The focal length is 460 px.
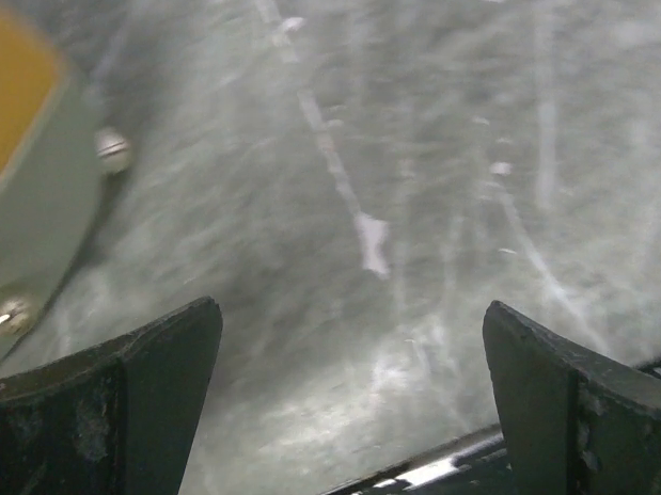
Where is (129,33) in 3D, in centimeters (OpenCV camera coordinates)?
(-11.3, -12.1, 27.1)

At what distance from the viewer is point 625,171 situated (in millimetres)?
242

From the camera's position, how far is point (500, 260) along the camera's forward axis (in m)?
0.252

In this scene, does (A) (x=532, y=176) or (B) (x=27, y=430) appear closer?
(B) (x=27, y=430)

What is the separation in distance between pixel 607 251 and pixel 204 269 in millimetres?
228

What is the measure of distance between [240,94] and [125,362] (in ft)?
0.663

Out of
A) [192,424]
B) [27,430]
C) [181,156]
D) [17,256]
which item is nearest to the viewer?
[27,430]

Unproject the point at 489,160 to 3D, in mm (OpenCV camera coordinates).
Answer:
(89, -48, 251)

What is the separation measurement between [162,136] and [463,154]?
17.1cm

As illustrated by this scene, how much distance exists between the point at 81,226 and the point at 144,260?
40mm

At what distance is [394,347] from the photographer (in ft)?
0.853

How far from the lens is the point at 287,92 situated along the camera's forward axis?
0.859 ft

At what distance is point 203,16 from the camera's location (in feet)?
0.872

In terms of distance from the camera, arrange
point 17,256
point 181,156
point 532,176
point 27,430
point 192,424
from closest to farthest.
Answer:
point 27,430, point 192,424, point 17,256, point 532,176, point 181,156

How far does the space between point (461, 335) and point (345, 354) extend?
67 mm

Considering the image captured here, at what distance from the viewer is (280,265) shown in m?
0.266

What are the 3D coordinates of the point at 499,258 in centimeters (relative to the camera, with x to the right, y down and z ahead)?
(9.5, 0.6, 25.2)

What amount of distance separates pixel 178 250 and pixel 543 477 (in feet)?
0.743

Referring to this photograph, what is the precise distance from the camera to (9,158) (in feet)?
0.587

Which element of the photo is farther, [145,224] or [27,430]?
[145,224]

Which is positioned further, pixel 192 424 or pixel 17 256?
pixel 17 256

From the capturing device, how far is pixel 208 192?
0.269 meters

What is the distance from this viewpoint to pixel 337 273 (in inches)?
10.32
